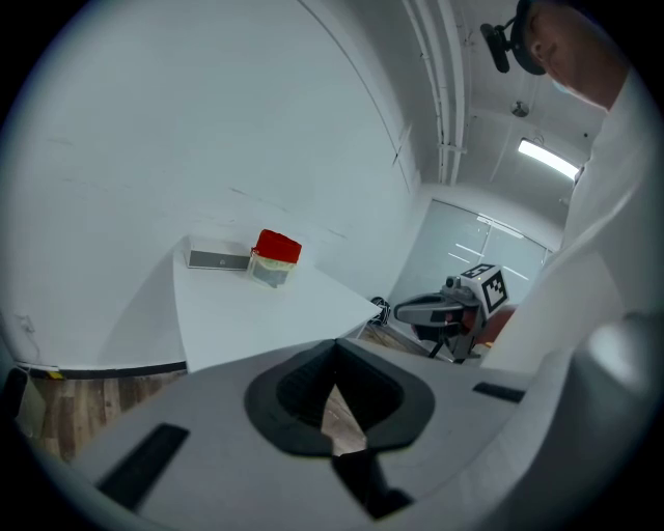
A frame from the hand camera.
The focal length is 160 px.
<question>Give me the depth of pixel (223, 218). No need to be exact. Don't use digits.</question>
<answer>Fifty-six centimetres.</answer>
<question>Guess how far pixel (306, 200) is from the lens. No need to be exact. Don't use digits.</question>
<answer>Eighty-five centimetres.</answer>
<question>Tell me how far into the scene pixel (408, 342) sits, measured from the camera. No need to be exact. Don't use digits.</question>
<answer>Two hundred thirty-one centimetres.</answer>
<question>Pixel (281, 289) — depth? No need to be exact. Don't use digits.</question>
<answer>Sixty centimetres.</answer>
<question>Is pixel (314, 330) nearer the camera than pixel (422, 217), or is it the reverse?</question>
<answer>Pixel (314, 330).</answer>
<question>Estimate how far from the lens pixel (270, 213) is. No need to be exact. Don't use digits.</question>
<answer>Seventy-two centimetres.</answer>
